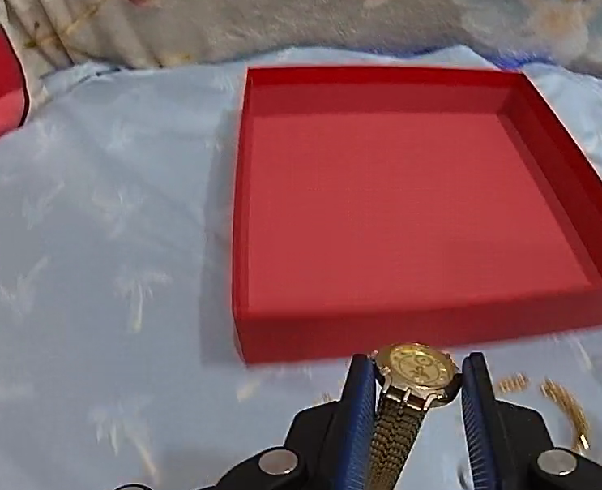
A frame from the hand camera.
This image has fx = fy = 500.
The blue cloth located at (11, 360) is how far from the camera? Give it in centimetres. Round it. -> 26
In this picture, how far from the camera is the gold watch located at (412, 372)? Give it in centimetres. Round it. -> 12
How far off is point (23, 468) from whoever took this picture? Give it in centimetres. Round it. -> 21
